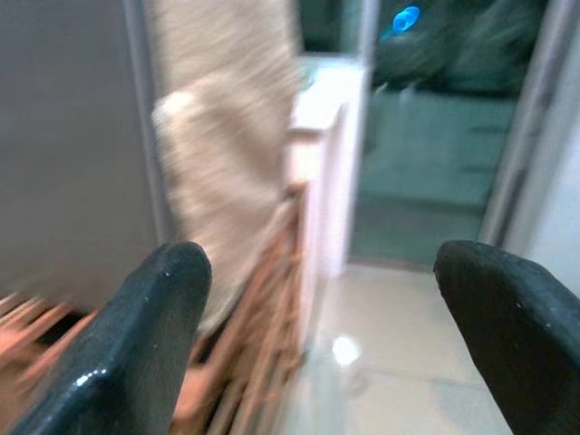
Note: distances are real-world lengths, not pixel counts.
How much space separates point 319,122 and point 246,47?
427mm

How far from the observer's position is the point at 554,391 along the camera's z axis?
0.060m

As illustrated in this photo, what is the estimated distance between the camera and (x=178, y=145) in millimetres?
315

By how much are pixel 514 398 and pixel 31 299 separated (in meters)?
0.513

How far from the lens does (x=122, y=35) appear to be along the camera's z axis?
0.885 ft

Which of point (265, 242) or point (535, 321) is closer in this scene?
point (535, 321)

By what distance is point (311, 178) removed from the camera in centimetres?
86.1

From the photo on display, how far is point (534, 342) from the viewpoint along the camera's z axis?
6.4cm

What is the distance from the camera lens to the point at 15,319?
396mm

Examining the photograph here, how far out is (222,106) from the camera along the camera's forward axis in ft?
1.181

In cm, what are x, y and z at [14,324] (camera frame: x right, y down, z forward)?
(-29.2, 11.2, 38.9)

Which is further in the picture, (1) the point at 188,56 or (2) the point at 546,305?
(1) the point at 188,56

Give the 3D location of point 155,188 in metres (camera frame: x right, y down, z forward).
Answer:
(-0.120, -0.026, 0.326)

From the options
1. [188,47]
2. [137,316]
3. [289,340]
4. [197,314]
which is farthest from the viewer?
[289,340]

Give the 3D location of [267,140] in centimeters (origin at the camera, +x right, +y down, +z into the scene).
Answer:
(-3.2, -10.5, 49.5)

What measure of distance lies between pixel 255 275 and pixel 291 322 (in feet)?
1.524

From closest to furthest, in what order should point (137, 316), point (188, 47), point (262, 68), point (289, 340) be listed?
point (137, 316), point (188, 47), point (262, 68), point (289, 340)

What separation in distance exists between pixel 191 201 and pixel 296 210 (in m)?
0.445

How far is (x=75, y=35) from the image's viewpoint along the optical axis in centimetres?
27.8

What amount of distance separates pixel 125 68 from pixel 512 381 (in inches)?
12.07

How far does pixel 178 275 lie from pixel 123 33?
26.1cm

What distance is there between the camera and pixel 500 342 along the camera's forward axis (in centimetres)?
7.3
